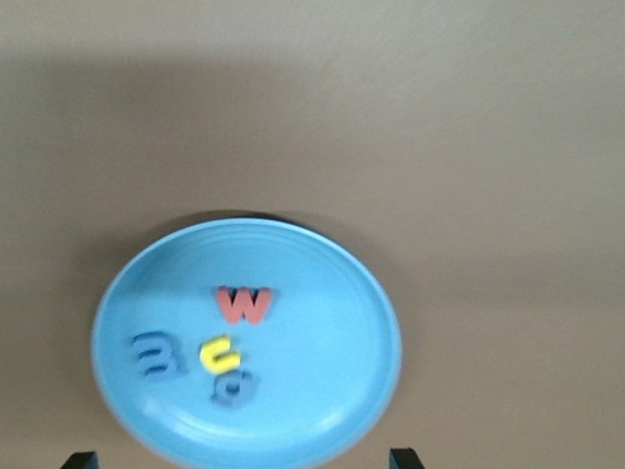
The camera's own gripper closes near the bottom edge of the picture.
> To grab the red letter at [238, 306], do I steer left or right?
Compared with the jaws, the red letter at [238, 306] is off to the left.
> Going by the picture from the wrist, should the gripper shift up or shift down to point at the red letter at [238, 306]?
In the gripper's camera frame, the direction toward the red letter at [238, 306] is up.
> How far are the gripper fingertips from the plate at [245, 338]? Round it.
From the end effector fingertips to the plate at [245, 338] it is 7 inches.
